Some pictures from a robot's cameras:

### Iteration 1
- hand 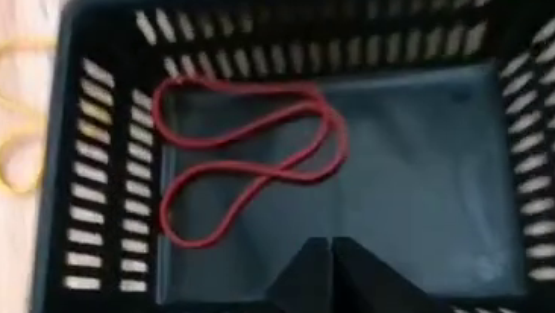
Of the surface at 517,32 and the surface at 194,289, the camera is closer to the surface at 517,32.

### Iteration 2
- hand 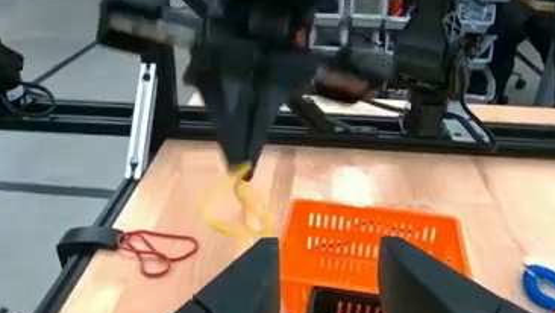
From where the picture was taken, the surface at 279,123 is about 71 cm away.
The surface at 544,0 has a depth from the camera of 205 cm.
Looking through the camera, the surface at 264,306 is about 8 cm away.

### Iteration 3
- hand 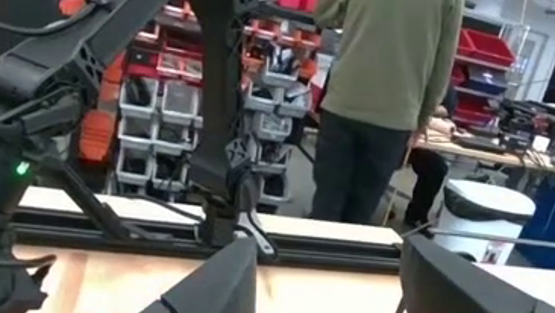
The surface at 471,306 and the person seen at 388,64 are 163 cm apart.
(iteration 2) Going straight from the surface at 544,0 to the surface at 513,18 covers 14 cm.
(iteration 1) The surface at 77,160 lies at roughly 15 cm from the camera.
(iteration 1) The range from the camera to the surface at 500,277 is 16 cm.
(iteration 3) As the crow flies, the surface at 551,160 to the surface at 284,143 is 166 cm.
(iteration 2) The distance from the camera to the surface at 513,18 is 212 cm.
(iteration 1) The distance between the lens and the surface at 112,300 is 16 cm.
